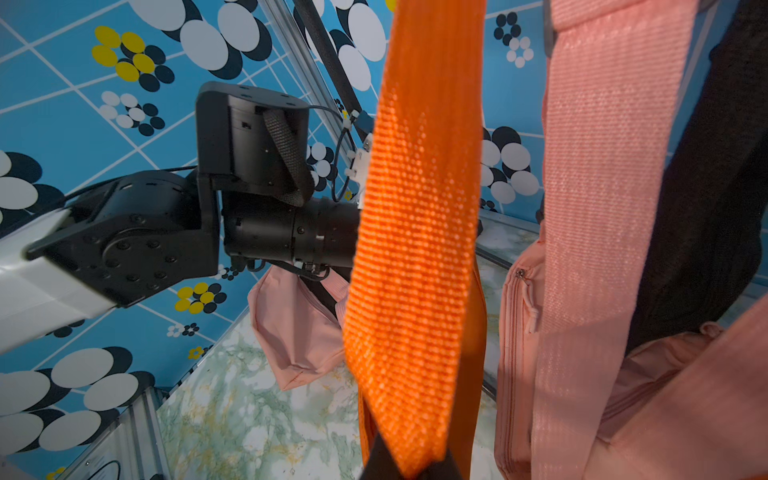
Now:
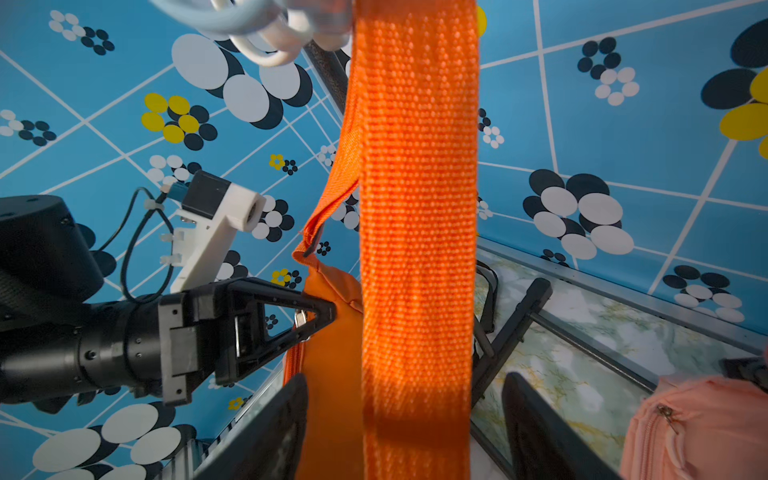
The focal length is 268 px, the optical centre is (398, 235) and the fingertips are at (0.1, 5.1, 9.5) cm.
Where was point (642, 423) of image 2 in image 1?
[509, 286]
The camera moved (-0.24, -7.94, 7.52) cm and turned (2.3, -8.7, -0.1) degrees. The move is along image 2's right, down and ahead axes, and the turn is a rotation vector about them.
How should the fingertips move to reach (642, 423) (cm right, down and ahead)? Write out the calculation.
In image 1: (509, 286)
Lens distortion: small
Without the rotation = (509, 286) rotated by (-2.3, 8.7, 0.1) degrees = (561, 302)
Disparity in y = 302 - 423 = -121 px
Pixels from centre = 302 - 235 = 67 px
Depth = (focal length * move down - pixels from centre * move ahead) / disparity = (268 * (-7.94) - 67 * 7.52) / (-121) = (-2127.92 - 503.84) / (-121) = -2631.76 / (-121) = 21.8 cm
Right of the camera ≈ 19.8 cm
Down from the camera ≈ 14.4 cm
Offset = (right, down, depth) - fingertips = (19.8, 14.4, 21.8) - (0.1, 5.1, 9.5) = (19.7, 9.3, 12.3) cm
Between the fingers? no
